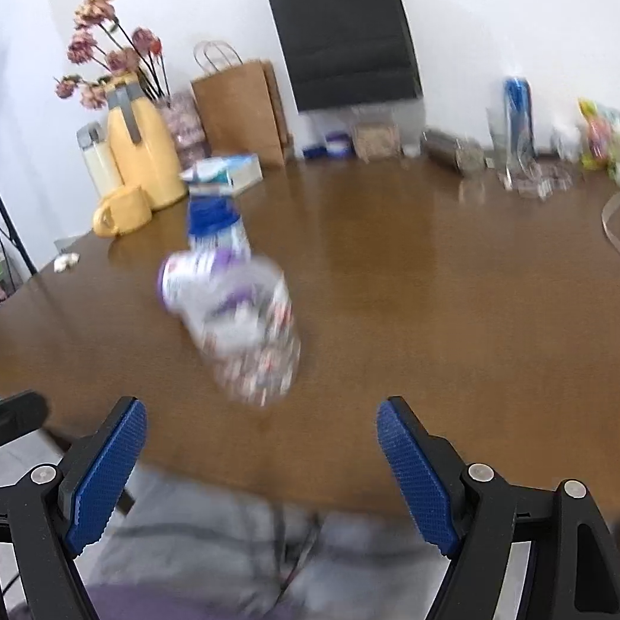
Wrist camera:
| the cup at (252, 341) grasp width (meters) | 0.07 |
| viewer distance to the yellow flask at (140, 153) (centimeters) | 69 |
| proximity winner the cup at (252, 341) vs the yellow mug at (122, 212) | cup |
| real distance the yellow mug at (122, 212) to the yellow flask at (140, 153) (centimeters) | 14 |
